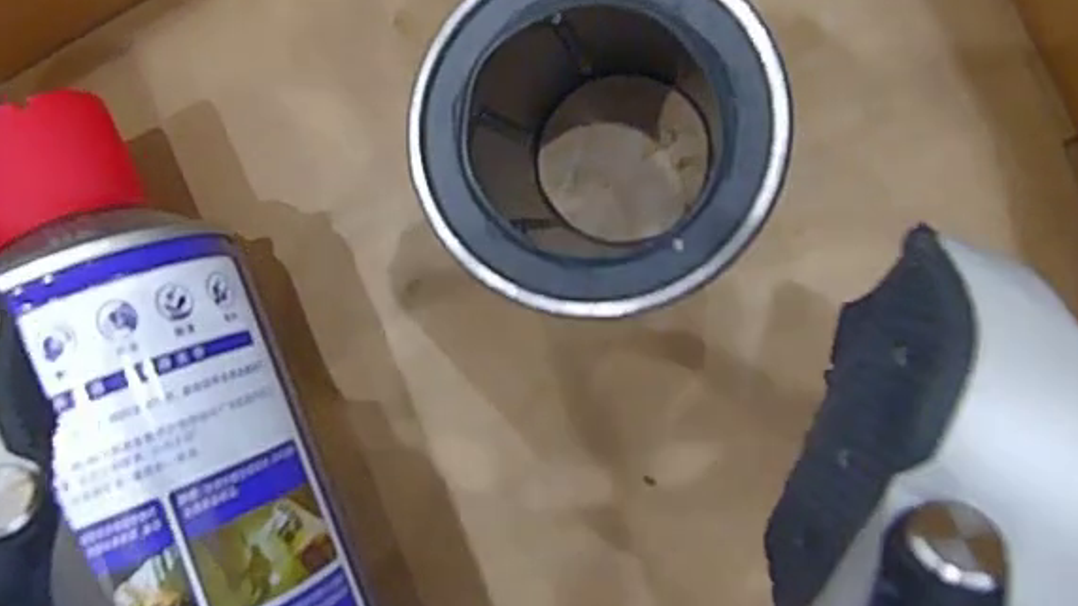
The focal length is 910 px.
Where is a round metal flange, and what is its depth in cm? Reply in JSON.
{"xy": [482, 151], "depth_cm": 13.8}
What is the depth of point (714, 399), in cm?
18.3
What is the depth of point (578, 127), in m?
0.190
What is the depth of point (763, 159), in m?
0.116
